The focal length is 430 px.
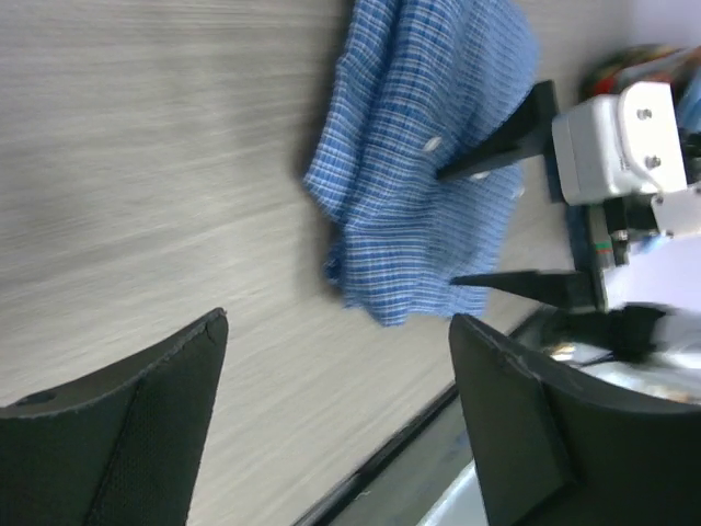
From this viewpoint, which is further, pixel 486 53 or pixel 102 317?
pixel 486 53

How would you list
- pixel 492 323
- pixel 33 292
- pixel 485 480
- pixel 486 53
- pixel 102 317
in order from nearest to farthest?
pixel 485 480, pixel 33 292, pixel 102 317, pixel 486 53, pixel 492 323

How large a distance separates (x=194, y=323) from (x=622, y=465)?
0.11 meters

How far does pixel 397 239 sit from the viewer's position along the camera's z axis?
0.952 ft

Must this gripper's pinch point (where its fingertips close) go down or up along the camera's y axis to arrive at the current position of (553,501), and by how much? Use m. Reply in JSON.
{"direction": "down", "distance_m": 0.026}

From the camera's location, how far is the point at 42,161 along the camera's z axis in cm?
16.6

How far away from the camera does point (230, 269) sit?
23.5cm

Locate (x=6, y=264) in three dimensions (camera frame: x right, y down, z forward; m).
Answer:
(-0.133, 0.000, 0.164)

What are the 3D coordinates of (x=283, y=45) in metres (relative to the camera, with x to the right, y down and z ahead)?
(-0.037, -0.120, 0.233)

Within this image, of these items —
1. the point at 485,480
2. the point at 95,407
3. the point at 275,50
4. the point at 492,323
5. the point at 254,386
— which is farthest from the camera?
the point at 492,323

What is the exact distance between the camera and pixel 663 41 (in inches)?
26.32

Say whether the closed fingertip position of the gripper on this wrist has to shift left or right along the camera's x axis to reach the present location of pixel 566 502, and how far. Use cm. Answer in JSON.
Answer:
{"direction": "right", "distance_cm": 4.2}

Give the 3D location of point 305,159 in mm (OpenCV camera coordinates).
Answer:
(-28, -64, 258)

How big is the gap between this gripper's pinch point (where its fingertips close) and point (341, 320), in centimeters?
15.9

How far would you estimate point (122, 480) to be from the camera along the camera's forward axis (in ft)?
0.26

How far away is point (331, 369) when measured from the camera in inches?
12.18

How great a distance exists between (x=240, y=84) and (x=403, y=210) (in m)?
0.13

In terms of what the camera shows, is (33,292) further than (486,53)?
No

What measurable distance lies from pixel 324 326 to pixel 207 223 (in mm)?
113

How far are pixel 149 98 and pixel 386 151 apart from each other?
0.13 meters

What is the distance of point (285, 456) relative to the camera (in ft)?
0.96

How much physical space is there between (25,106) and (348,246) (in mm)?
171

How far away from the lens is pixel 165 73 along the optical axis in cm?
19.3

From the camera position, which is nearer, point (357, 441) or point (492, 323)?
point (357, 441)

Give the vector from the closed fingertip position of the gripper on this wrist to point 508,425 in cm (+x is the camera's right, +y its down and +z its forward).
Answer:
(4.0, 1.9, -5.0)

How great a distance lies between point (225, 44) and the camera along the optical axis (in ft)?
0.69

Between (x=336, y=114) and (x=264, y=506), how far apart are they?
0.838ft
